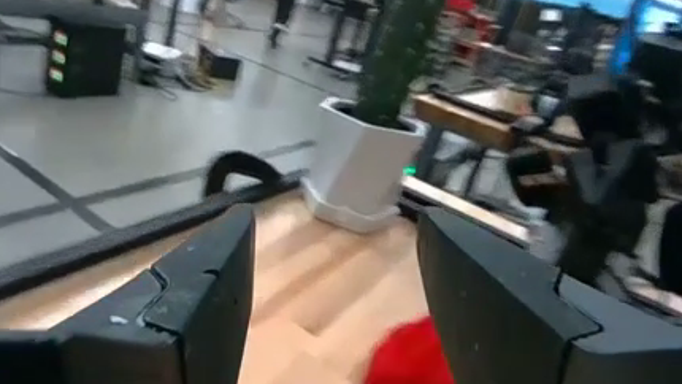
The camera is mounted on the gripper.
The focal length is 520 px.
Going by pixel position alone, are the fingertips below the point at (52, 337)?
no
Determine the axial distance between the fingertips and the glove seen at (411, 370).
19.5 centimetres
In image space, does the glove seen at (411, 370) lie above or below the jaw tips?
below
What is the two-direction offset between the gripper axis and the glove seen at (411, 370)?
7.5 centimetres right and 22.0 centimetres down
